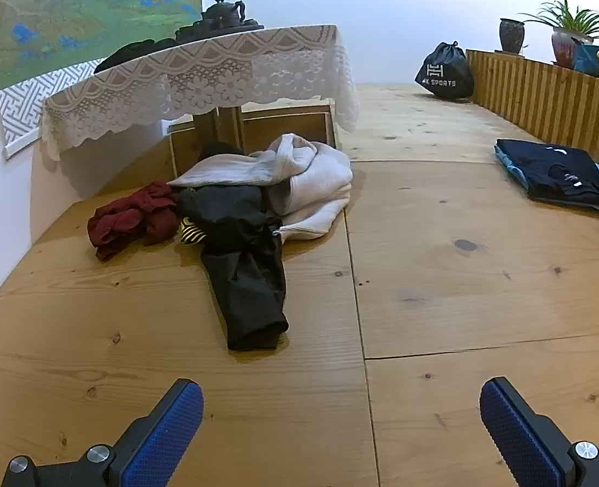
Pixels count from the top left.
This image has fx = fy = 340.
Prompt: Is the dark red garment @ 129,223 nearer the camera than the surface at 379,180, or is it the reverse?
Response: the dark red garment @ 129,223

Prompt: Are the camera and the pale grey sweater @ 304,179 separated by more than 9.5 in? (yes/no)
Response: yes

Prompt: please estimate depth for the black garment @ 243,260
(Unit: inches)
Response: approximately 15.4 in

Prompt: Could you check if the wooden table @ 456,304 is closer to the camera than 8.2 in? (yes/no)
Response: no

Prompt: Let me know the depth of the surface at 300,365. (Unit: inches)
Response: approximately 11.3 in

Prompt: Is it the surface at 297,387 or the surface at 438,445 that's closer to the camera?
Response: the surface at 438,445

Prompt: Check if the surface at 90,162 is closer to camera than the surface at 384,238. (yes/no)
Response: no

